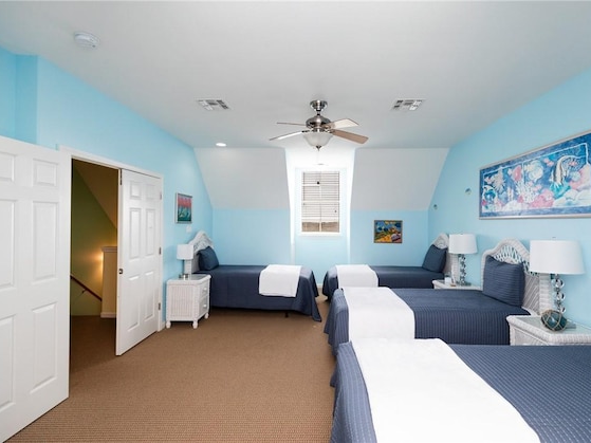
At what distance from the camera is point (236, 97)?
291cm

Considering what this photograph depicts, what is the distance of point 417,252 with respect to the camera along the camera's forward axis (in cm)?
569

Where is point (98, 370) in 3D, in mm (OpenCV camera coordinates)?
(-1878, 1432, 2911)

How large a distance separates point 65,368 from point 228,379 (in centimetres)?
128

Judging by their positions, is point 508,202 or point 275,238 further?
point 275,238

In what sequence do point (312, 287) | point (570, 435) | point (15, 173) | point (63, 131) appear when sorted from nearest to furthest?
1. point (570, 435)
2. point (15, 173)
3. point (63, 131)
4. point (312, 287)

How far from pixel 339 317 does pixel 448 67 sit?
7.64 feet

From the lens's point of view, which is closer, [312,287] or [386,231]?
[312,287]

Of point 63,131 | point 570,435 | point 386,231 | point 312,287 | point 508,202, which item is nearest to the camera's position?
point 570,435

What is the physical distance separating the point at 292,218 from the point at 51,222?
4.32 m

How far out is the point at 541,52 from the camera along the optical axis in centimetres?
198

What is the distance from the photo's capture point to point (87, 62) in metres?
2.35

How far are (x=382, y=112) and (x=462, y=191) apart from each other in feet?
6.63

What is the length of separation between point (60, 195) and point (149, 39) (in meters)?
1.35

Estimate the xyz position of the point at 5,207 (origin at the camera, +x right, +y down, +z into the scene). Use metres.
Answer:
(-1.86, -0.09, 1.99)

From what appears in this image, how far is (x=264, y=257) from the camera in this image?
5912mm

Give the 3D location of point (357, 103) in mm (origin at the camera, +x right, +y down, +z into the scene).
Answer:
(642, -1208, 2940)

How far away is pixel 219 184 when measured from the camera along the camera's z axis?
557 cm

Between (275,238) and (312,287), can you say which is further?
(275,238)

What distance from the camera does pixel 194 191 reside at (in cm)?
505

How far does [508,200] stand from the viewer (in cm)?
311

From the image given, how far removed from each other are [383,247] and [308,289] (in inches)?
84.6

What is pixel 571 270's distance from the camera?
2.04m
